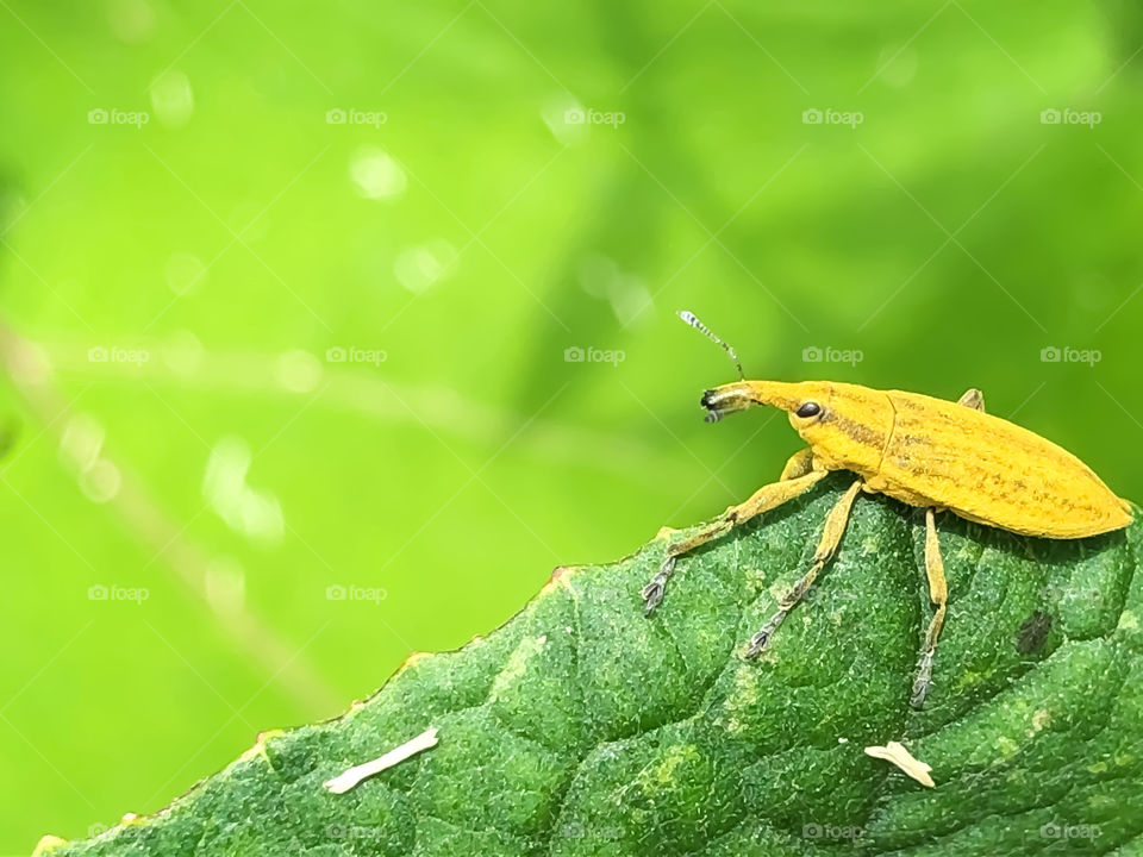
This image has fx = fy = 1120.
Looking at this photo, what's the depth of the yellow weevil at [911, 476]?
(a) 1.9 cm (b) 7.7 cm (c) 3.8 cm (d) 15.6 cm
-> c
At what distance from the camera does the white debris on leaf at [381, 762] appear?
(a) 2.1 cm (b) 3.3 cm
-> b
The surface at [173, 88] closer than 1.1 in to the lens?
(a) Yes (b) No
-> b
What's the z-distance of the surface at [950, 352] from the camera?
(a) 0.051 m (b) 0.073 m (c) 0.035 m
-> a
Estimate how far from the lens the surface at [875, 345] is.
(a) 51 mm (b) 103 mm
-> a
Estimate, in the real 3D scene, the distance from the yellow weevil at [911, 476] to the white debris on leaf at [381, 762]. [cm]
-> 2.0 cm
